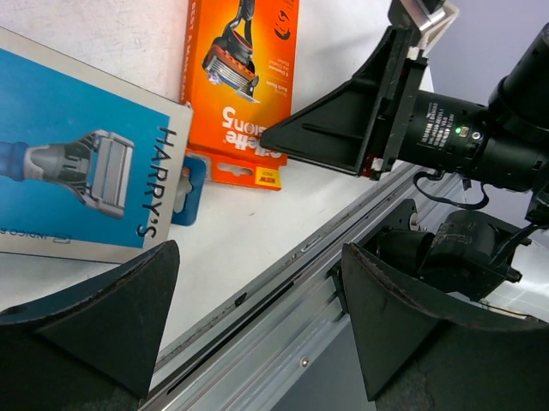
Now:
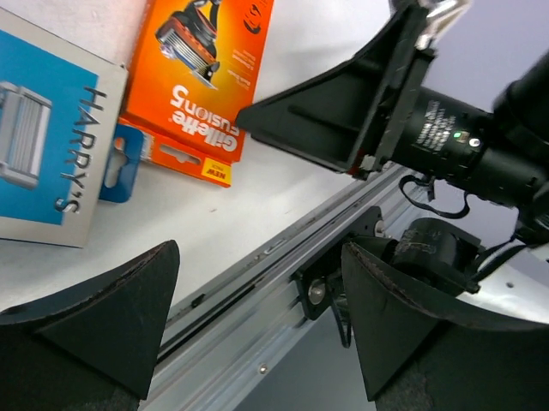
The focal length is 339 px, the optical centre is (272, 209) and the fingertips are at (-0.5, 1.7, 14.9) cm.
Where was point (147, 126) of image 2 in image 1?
[206, 150]
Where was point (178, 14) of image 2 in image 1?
[218, 39]
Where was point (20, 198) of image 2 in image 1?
[111, 226]
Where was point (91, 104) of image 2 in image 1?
[164, 142]
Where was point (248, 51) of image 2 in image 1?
[282, 59]
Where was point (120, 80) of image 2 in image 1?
[187, 119]
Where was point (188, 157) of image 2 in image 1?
[242, 170]
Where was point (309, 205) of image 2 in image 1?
[343, 203]
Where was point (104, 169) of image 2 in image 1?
[174, 197]
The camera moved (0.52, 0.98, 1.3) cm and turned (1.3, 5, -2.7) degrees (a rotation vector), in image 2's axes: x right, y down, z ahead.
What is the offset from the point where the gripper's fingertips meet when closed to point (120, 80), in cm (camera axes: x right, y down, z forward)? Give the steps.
Match in image 1: (187, 119)
Lens distortion: too large to triangulate
Estimated depth ≈ 20.6 cm
Right of the camera ≈ -9.4 cm
Down from the camera ≈ -8.0 cm
From the fingertips = (right, down, depth) − fingertips = (-9.4, -8.0, 20.6) − (-0.5, 1.7, 14.9) = (-8.9, -9.7, 5.7) cm
Between the fingers? no
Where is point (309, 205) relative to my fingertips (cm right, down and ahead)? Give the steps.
Match in image 1: (343, 203)
Lens distortion: small
With the camera's turn undone = (343, 203) rotated by (-1.3, -5, 2.7) degrees = (313, 213)
Disparity in y = 213 − 205 = 8 px, too small to triangulate
Estimated depth ≈ 39.5 cm
Right of the camera = (x − centre x) × depth ÷ focal length = (309 − 272) × 39.5 ÷ 339 = 4.3 cm
Down from the camera = (y − centre y) × depth ÷ focal length = (205 − 209) × 39.5 ÷ 339 = -0.5 cm
From the fingertips = (right, down, depth) − fingertips = (4.3, -0.5, 39.5) − (-0.5, 1.7, 14.9) = (4.8, -2.2, 24.6) cm
Between the fingers? no
